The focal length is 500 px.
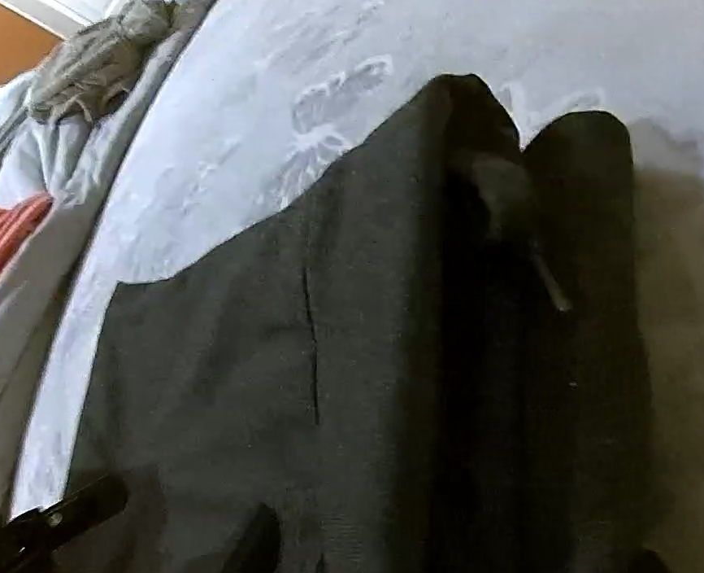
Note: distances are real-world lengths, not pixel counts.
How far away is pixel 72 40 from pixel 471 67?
1.513 m

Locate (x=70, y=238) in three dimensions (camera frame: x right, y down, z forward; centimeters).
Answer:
(-51.3, -10.7, 80.8)

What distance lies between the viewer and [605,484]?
0.077 metres

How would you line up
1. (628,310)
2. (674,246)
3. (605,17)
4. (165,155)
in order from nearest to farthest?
(628,310), (674,246), (605,17), (165,155)

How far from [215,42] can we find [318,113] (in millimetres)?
692

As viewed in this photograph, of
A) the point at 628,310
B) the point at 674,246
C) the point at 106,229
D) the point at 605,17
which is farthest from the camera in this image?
the point at 106,229

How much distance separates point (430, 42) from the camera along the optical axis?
25.5 centimetres

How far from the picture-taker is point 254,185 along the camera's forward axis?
0.328 metres

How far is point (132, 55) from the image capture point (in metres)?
1.232

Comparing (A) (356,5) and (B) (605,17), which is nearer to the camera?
(B) (605,17)

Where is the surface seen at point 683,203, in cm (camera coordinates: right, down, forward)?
(9.0, -2.7, 11.7)

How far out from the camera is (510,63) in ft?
0.650

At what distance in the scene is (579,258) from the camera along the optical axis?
3.95 inches

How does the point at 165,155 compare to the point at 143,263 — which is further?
the point at 165,155

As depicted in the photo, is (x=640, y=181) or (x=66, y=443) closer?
(x=640, y=181)

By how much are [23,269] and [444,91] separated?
2.814 feet

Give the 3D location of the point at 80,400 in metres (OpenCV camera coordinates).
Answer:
(-0.282, 0.102, 0.452)

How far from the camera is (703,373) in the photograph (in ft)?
0.312

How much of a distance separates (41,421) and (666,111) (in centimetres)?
74.6

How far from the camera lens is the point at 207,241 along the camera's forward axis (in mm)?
346

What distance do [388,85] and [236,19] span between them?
0.715m

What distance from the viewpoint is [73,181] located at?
0.950 meters

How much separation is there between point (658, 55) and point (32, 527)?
1.044 feet
